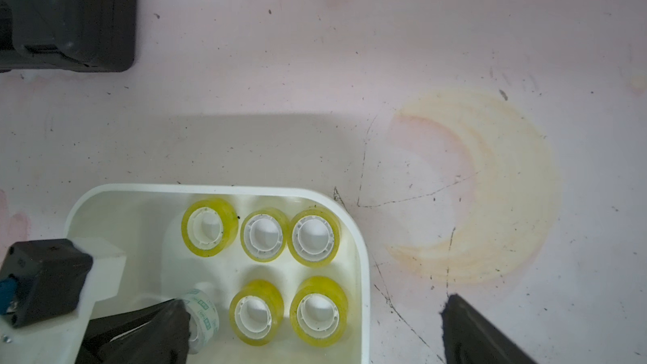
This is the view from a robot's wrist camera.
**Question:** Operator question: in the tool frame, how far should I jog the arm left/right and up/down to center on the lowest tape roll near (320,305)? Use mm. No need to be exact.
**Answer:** right 6 and down 133

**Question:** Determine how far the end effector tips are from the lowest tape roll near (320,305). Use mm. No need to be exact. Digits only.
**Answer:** 168

